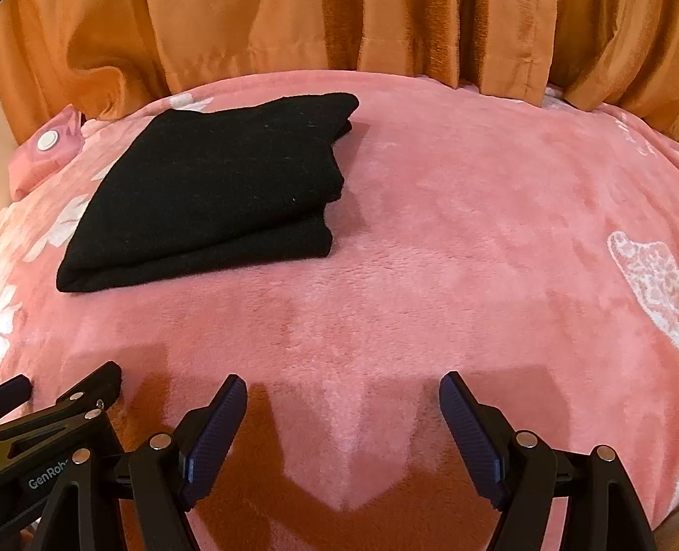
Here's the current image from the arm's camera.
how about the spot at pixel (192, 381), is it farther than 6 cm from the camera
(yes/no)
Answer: yes
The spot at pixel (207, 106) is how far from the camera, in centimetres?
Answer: 39.3 cm
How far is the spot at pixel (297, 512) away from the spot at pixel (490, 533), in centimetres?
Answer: 7.7 cm
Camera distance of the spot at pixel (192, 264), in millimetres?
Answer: 160 mm
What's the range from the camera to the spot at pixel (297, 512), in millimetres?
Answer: 87 mm
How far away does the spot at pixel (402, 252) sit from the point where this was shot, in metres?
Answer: 0.159 m
